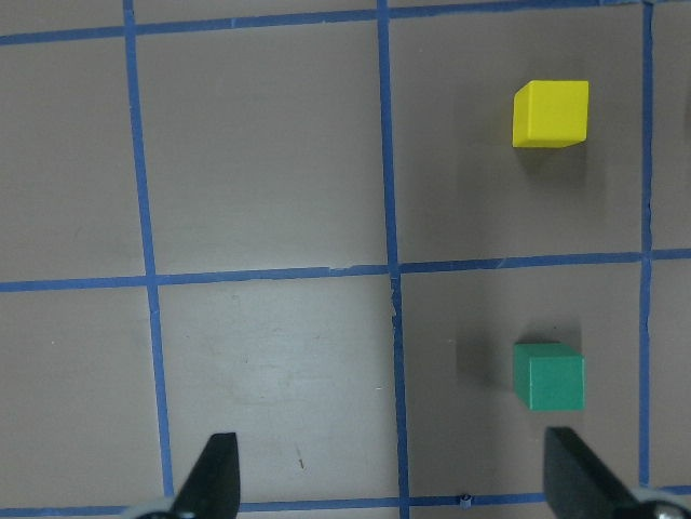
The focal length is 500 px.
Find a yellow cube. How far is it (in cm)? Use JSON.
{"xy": [551, 108], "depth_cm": 42.3}
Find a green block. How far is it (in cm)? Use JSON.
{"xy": [547, 370], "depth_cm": 44.1}
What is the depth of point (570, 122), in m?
0.423
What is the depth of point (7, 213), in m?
0.490
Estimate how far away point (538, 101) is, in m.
0.423
